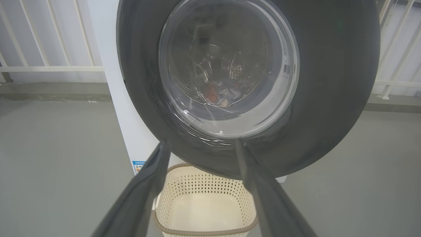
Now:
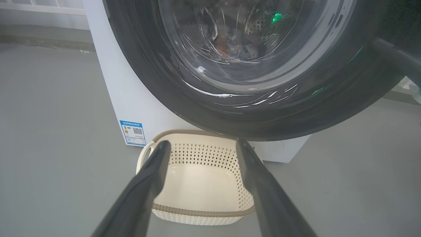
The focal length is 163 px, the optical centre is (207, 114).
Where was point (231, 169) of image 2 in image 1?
[233, 194]
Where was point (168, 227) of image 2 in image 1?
out of view
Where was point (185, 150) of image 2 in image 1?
[190, 181]
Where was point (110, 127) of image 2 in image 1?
[121, 167]
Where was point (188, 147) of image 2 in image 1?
[192, 178]
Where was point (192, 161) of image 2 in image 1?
[197, 190]
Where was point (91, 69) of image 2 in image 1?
[99, 117]
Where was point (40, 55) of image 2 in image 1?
[52, 109]
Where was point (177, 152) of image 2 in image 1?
[183, 183]
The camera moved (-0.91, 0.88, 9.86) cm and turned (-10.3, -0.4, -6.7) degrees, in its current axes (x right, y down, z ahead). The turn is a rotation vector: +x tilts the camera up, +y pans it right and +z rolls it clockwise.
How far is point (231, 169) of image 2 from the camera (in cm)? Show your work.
In image 1: (233, 194)
Lens distortion: small
Without the rotation = (233, 194) rotated by (10.3, 0.4, 6.7) degrees = (225, 163)
Parallax in x = 225 − 231 = -6 px, too small to triangulate
Estimated depth ≈ 50.7 cm
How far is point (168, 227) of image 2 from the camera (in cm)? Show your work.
In image 1: out of view, so can't triangulate
Estimated depth ≈ 38.4 cm
